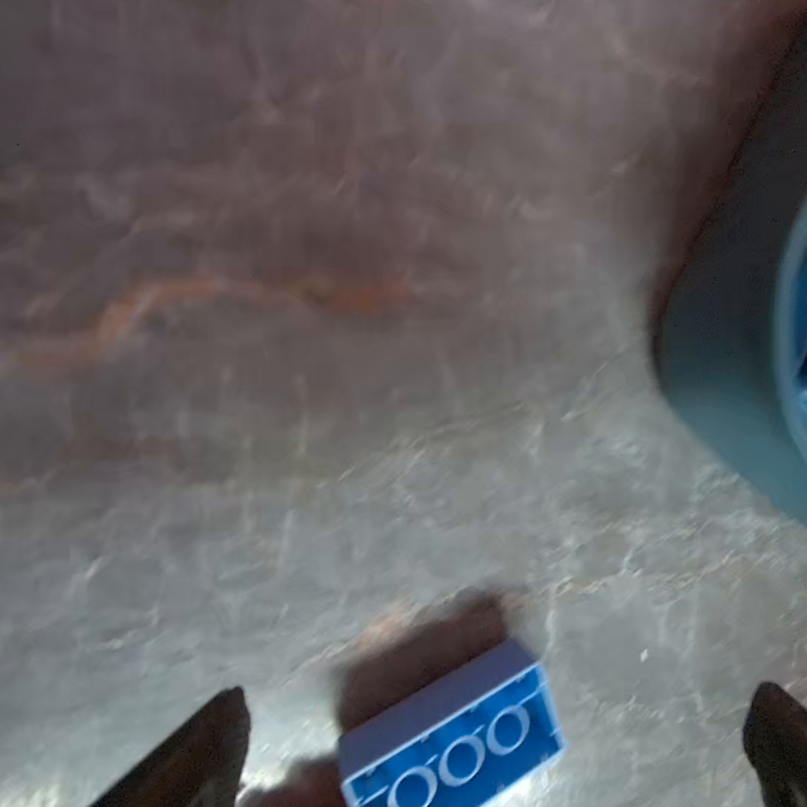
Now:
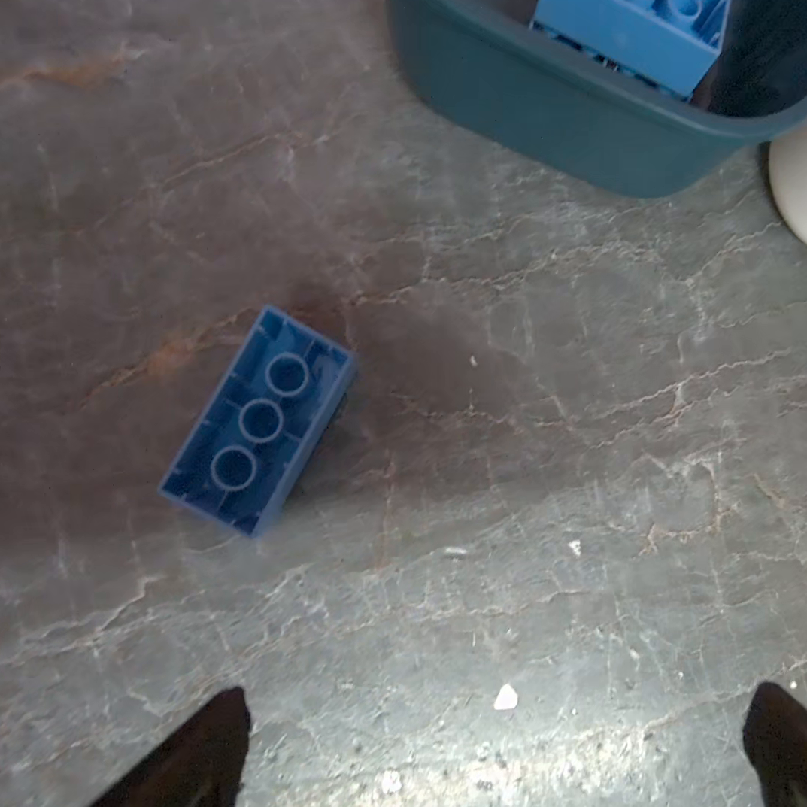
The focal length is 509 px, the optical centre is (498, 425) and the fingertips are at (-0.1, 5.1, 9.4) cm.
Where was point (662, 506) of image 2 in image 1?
[750, 796]
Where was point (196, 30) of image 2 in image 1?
[482, 275]
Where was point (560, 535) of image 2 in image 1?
out of view
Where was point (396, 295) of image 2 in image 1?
[597, 584]
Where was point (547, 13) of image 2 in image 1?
out of view
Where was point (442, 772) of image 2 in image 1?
out of view
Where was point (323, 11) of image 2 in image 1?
[599, 281]
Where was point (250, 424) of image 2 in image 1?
[451, 762]
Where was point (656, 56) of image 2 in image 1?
out of view
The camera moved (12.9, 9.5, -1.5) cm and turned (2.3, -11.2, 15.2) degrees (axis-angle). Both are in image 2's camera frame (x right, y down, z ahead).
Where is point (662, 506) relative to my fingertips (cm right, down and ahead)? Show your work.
Match in image 1: (750, 796)
Lens distortion: small
Corrected for the turn = (750, 796) rotated by (-2.3, 11.2, -15.2) degrees = (1014, 780)
Shift in x = 1014 - 662 = 352 px
Pixels from centre = 1014 - 498 = 516 px
Depth = (focal length · move right - pixels from centre · move ahead) / shift = (509 · 12.9 - 516 · (-1.5)) / 352 = (6566.1 - (-774)) / 352 = 7340.1 / 352 = 20.9 cm
Right of the camera ≈ 6.7 cm
Down from the camera ≈ 3.1 cm
Offset = (right, down, depth) - fingertips = (6.7, 3.1, 20.9) - (-0.1, 5.1, 9.4) = (6.8, -2.0, 11.5) cm
Between the fingers? no
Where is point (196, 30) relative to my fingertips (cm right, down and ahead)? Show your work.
Match in image 1: (482, 275)
Lens distortion: small
Corrected for the turn = (482, 275) rotated by (-2.3, 11.2, -15.2) degrees = (544, 292)
Shift in x = 544 - 196 = 348 px
Pixels from centre = 544 - 498 = 46 px
Depth = (focal length · move right - pixels from centre · move ahead) / shift = (509 · 12.9 - 46 · (-1.5)) / 348 = (6566.1 - (-69)) / 348 = 6635.1 / 348 = 19.1 cm
Right of the camera ≈ -11.4 cm
Down from the camera ≈ -13.9 cm
Offset = (right, down, depth) - fingertips = (-11.4, -13.9, 19.1) - (-0.1, 5.1, 9.4) = (-11.3, -19.0, 9.7) cm
Between the fingers? no
